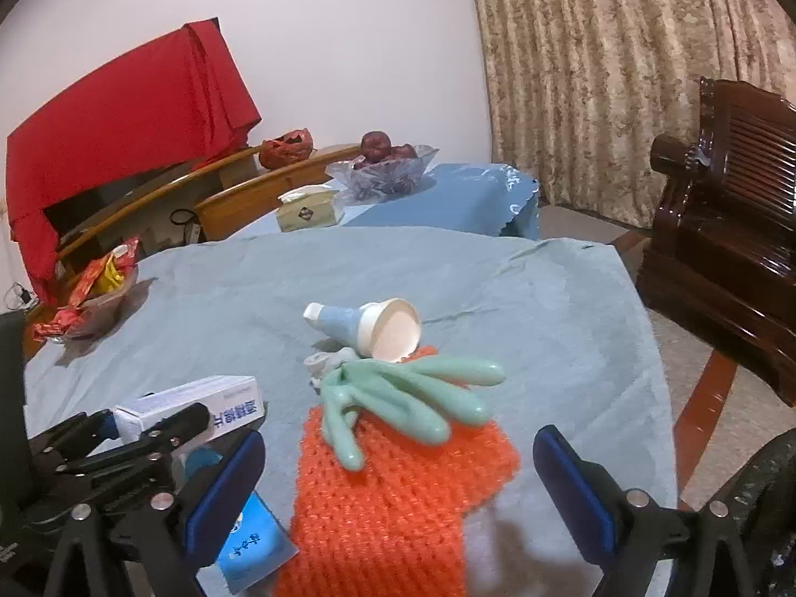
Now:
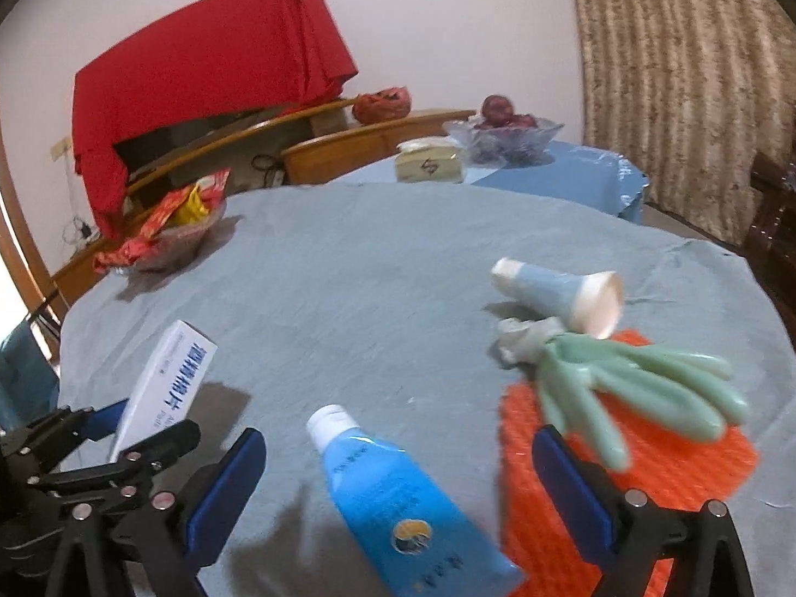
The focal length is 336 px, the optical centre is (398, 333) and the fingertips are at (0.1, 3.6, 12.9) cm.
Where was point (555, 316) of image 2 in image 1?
[348, 346]
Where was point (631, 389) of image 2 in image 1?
[375, 403]
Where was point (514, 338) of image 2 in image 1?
[317, 369]
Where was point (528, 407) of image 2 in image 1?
[318, 424]
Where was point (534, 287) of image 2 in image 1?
[330, 324]
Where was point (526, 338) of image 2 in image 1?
[325, 368]
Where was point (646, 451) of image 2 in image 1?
[395, 455]
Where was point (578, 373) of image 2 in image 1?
[336, 394]
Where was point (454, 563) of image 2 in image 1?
[254, 539]
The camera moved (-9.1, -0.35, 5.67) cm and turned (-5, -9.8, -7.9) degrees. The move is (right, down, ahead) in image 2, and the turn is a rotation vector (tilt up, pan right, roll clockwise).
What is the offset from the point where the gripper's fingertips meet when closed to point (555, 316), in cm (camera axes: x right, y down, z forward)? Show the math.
Same point in image 1: (348, 346)
Lens distortion: too large to triangulate
Depth by eye ≈ 19.2 cm
Right of the camera ≈ 9.7 cm
Down from the camera ≈ -1.1 cm
Offset = (right, down, depth) − fingertips = (9.7, -1.1, 19.2) − (0.1, 3.6, 12.9) = (9.6, -4.7, 6.3) cm
Would the fingertips close on that exact spot? no
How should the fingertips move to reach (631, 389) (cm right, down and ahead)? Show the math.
Same point in image 1: (375, 403)
Lens distortion: too large to triangulate
Depth by eye ≈ 12.3 cm
Right of the camera ≈ 10.4 cm
Down from the camera ≈ 2.5 cm
Offset = (right, down, depth) − fingertips = (10.4, 2.5, 12.3) − (0.1, 3.6, 12.9) = (10.3, -1.1, -0.6) cm
Would the fingertips close on that exact spot? no
